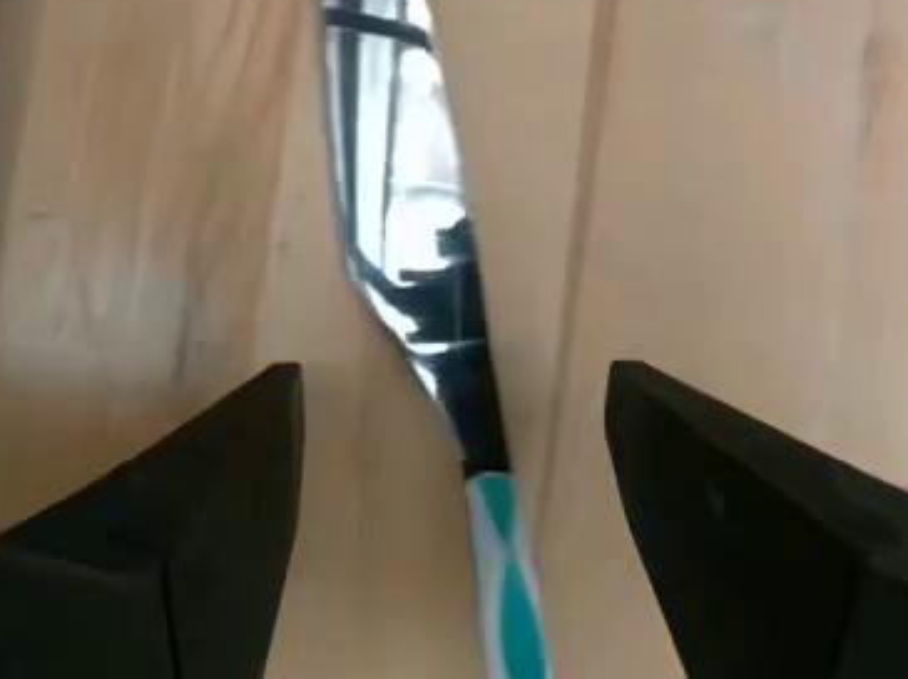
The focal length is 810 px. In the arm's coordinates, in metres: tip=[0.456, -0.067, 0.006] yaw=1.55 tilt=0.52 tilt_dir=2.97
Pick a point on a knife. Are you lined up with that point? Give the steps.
Knife: at (399, 177)
Where the gripper would land: (456, 399)
Gap right in the image ≈ -0.009 m
Gap up in the image ≈ 0.033 m
Image right, in the arm's axes = (cos(yaw), sin(yaw)) = (cos(1.55), sin(1.55)) = (0.021, 1.000)
Image up, in the arm's axes = (-sin(yaw), cos(yaw)) = (-1.000, 0.021)
Move = gap right * image right + gap up * image up = -0.009 * (0.021, 1.000) + 0.033 * (-1.000, 0.021) = (-0.033, -0.008) m
New position = tip + move = (0.456, -0.067) + (-0.033, -0.008) = (0.423, -0.075) m
Distance to move = sqrt((-0.033)^2 + (-0.008)^2) = 0.034 m
Lined up (within 0.02 m)? 0.034 >= 0.02, so no
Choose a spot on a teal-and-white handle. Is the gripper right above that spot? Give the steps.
Teal-and-white handle: at (508, 575)
Where the gripper would land: (456, 399)
Gap right in the image ≈ 0.008 m
Gap up in the image ≈ -0.025 m
Image right, in the arm's axes = (cos(yaw), sin(yaw)) = (cos(1.55), sin(1.55)) = (0.021, 1.000)
Image up, in the arm's axes = (-sin(yaw), cos(yaw)) = (-1.000, 0.021)
Move = gap right * image right + gap up * image up = 0.008 * (0.021, 1.000) + (-0.025) * (-1.000, 0.021) = (0.025, 0.007) m
New position = tip + move = (0.456, -0.067) + (0.025, 0.007) = (0.481, -0.060) m
Distance to move = sqrt(0.025^2 + 0.007^2) = 0.026 m
Lined up (within 0.02 m)? 0.026 >= 0.02, so no
